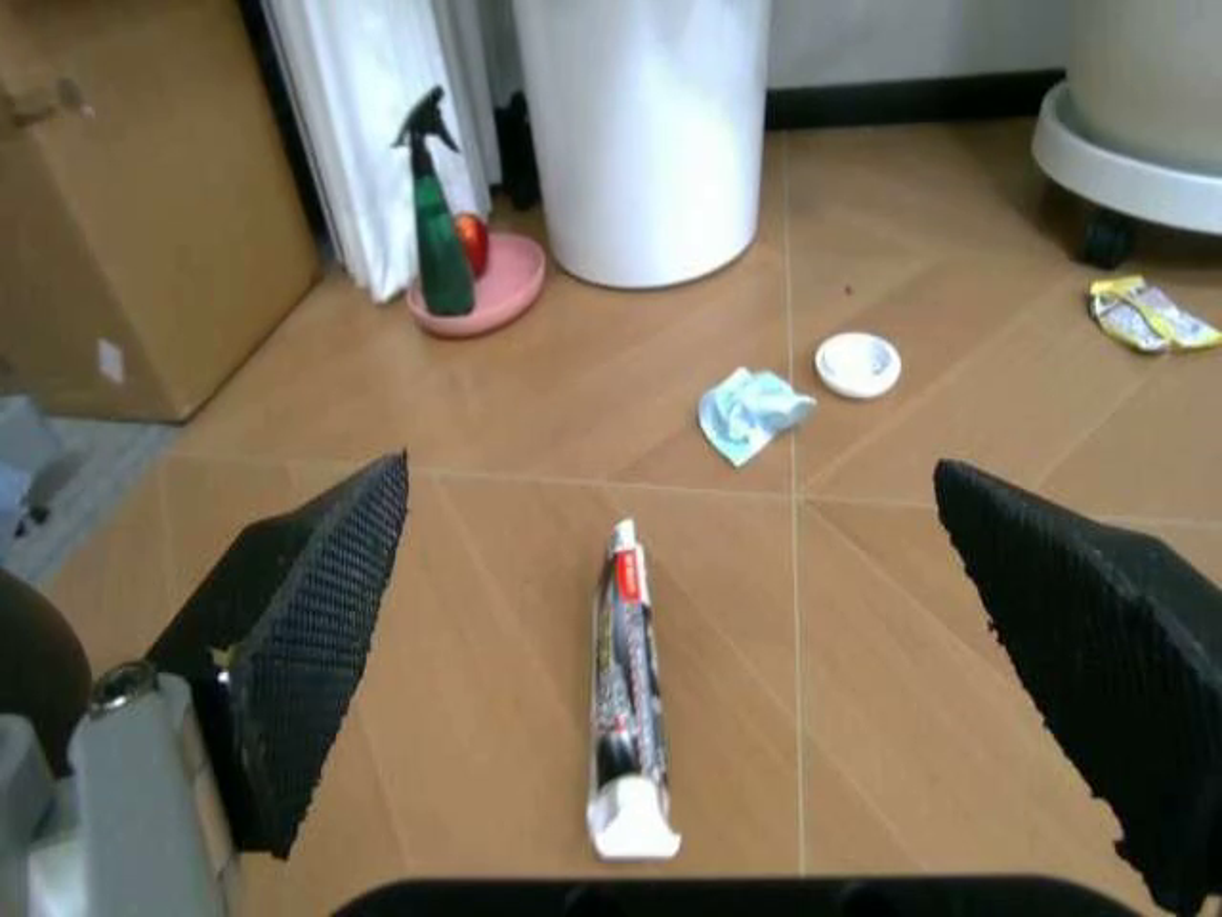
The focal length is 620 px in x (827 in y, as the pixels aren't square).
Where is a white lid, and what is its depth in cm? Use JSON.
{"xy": [854, 362], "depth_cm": 72.6}
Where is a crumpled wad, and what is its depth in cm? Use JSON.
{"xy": [751, 411], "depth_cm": 68.7}
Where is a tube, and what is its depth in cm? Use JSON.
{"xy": [629, 696], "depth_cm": 46.5}
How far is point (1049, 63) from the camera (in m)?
1.11
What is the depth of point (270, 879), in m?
0.45
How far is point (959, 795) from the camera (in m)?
0.43
